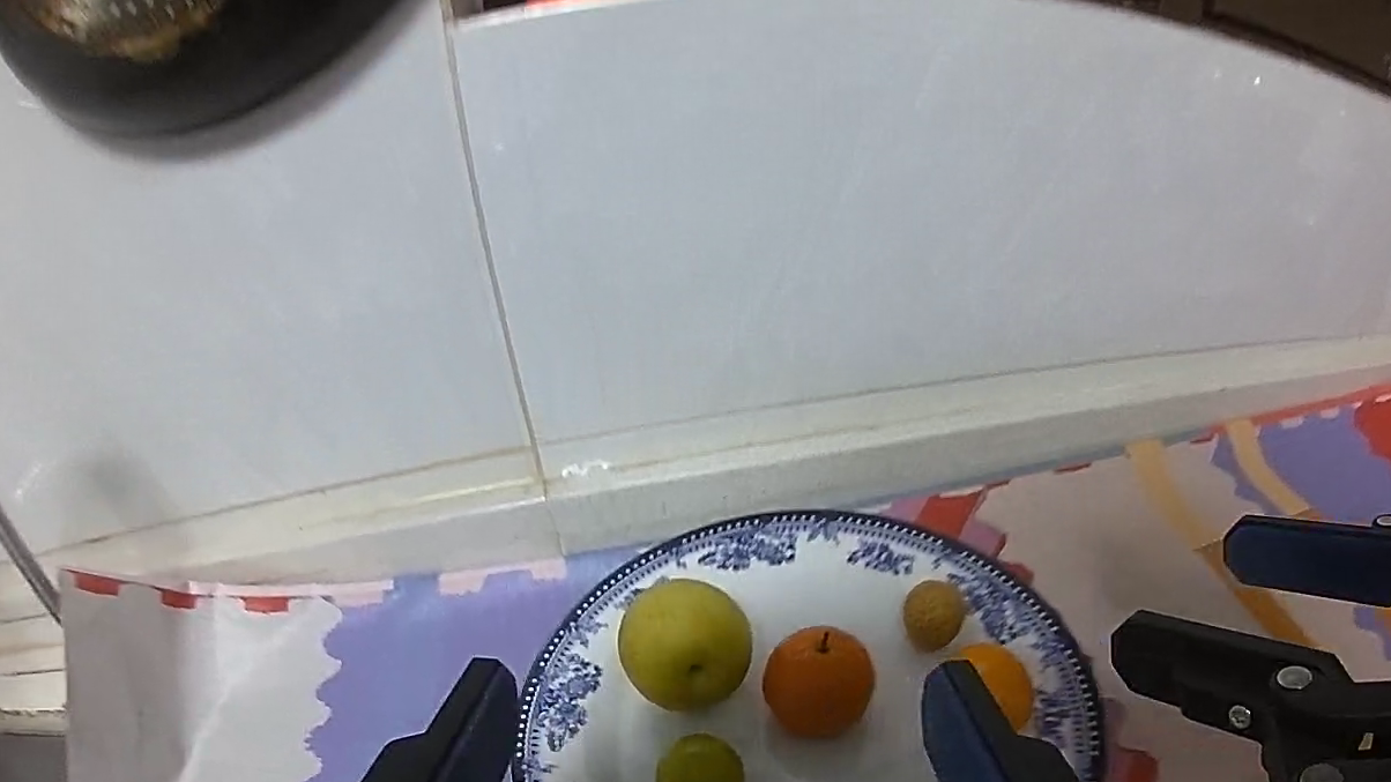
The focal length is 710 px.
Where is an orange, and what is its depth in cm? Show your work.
Position in the image: (820, 673)
Endpoints: (769, 707), (869, 657)
Apparent size = sqrt((869 - 769)^2 + (707 - 657)^2) = 112 px
True size: about 3.9 cm
Depth = focal length * true size / apparent size = 710 * 3.9 / 112 = 24.7 cm
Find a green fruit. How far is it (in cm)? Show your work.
Position in the image: (685, 638)
Endpoints: (617, 645), (751, 645)
Apparent size = 751 - 617 = 134 px
True size: about 4.8 cm
Depth = focal length * true size / apparent size = 710 * 4.8 / 134 = 25.4 cm
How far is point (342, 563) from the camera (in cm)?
31.2
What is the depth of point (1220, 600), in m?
0.277
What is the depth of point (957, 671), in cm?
10.9
